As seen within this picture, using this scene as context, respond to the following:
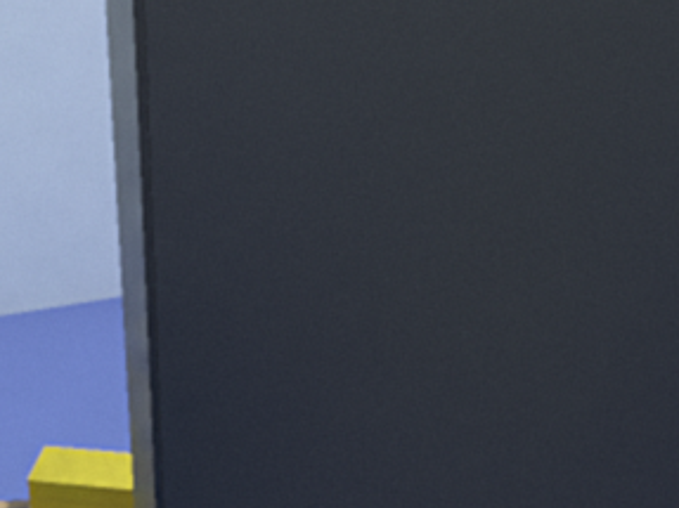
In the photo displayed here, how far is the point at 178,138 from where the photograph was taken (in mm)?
353

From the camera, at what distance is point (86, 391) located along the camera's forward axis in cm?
272.9

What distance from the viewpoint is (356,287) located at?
0.393m

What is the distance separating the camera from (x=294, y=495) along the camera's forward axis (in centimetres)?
42.9
